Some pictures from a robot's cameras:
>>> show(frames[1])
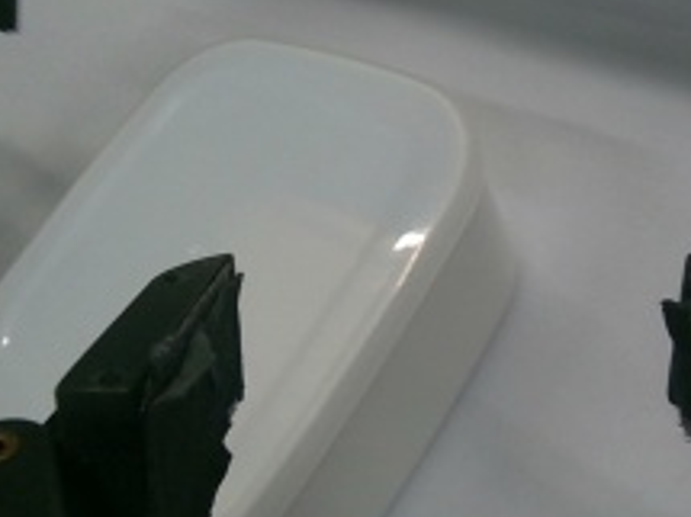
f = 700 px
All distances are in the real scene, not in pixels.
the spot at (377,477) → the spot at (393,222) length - 77 mm
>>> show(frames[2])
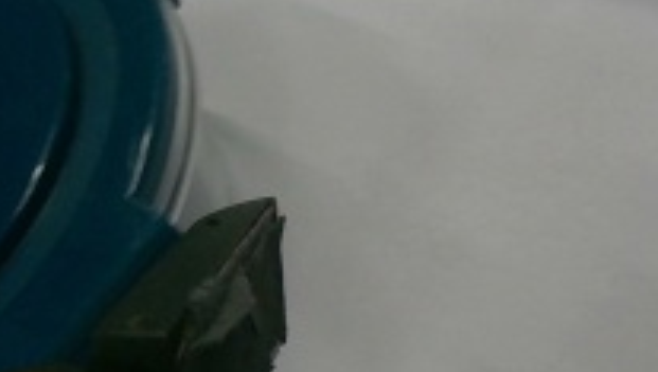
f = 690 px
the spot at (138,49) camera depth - 145 mm
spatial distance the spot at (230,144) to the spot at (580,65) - 108 mm
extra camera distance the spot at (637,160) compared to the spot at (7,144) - 36 mm
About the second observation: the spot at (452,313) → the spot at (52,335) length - 98 mm
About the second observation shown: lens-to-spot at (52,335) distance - 104 mm
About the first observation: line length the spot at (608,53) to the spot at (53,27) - 304 mm
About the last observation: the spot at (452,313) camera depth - 172 mm
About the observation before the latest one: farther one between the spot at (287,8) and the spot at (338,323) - The spot at (287,8)
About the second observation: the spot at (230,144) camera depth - 218 mm
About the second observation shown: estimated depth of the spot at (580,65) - 198 mm
